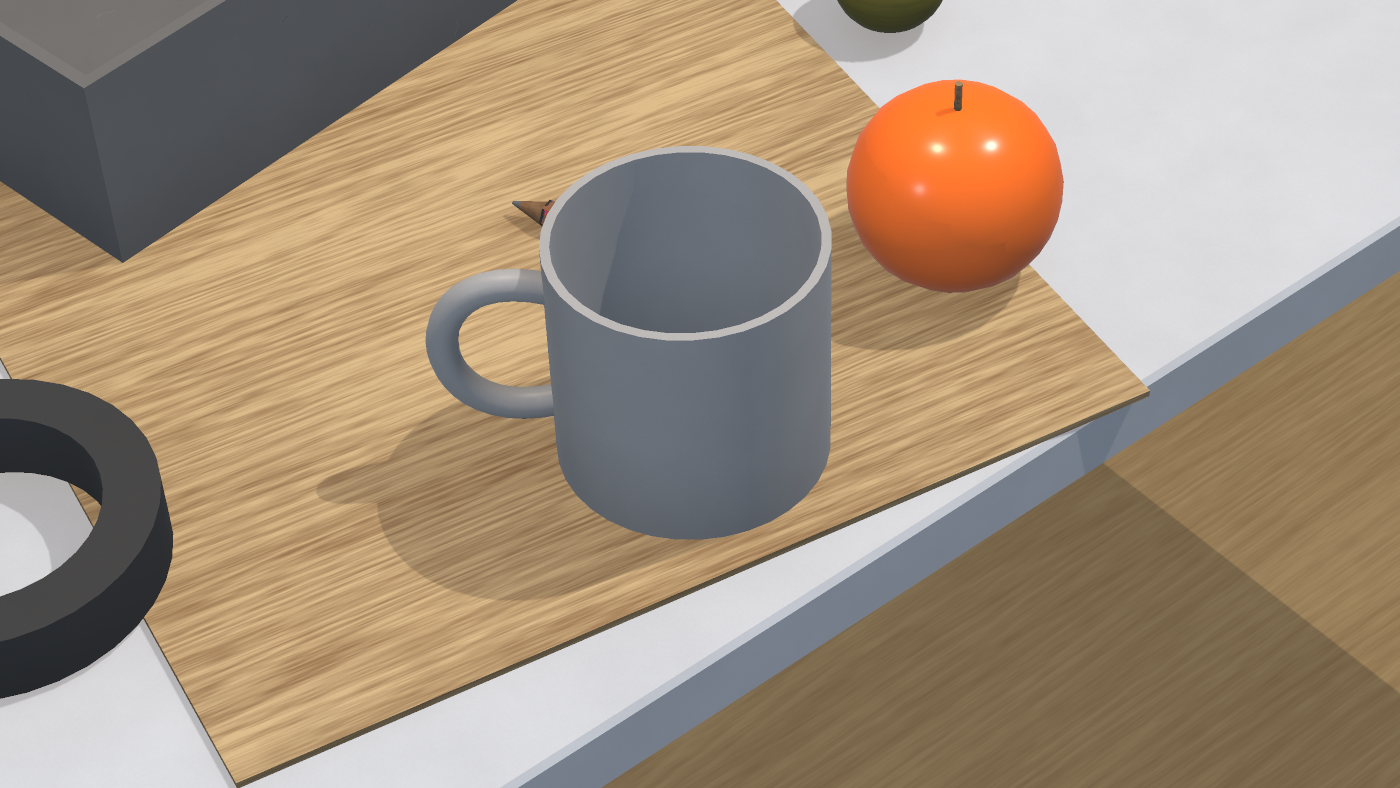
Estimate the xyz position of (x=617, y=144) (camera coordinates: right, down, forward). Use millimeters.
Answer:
(-29, -87, 1028)

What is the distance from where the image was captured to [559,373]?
87.8cm

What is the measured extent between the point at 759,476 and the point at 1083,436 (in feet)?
0.382

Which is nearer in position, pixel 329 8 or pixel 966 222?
pixel 966 222

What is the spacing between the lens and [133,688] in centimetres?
86.1

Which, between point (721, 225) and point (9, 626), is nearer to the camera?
point (9, 626)

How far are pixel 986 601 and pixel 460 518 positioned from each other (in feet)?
3.367

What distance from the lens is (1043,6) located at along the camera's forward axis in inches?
42.61

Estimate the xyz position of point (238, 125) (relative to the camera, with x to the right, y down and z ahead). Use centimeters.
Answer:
(-15.7, -9.2, 100.3)

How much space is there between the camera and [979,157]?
0.925m

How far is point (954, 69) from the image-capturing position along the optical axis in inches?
41.62

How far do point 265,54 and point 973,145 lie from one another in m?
0.247

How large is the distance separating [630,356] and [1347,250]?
0.277 m

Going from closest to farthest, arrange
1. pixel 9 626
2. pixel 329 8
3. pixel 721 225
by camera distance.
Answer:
pixel 9 626, pixel 721 225, pixel 329 8

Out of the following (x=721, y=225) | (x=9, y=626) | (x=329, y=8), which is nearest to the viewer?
(x=9, y=626)

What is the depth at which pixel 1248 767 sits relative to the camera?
179.0 cm

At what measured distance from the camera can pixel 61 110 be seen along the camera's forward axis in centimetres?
95.9

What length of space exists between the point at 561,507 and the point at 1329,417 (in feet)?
3.915

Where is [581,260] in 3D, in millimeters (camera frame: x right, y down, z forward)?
(-36, -41, 902)

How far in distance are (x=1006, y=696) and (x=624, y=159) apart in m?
1.001

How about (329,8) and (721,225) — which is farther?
(329,8)

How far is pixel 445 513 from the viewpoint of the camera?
90.4 centimetres

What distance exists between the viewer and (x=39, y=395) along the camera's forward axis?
2.992 feet
